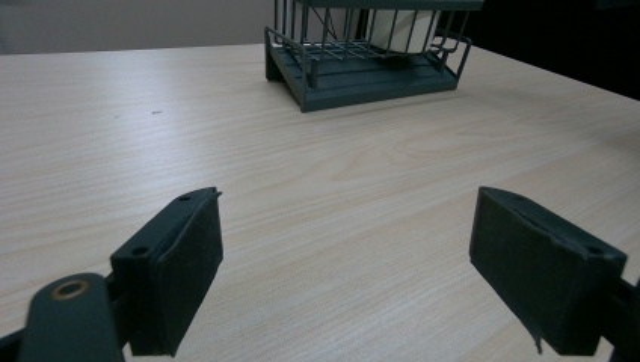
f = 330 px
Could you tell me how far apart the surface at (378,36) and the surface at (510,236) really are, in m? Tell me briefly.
roughly 0.356m
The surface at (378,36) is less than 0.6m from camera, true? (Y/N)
Y
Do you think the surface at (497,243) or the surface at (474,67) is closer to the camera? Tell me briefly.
Looks like the surface at (497,243).
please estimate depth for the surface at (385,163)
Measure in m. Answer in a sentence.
Its depth is about 0.264m.
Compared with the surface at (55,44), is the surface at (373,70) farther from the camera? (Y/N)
N
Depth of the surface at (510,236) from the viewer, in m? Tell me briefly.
Around 0.080m.
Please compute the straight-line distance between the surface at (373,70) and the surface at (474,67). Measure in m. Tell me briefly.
Around 0.275m.
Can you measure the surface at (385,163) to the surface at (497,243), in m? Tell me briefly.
Best guess: 0.181m.
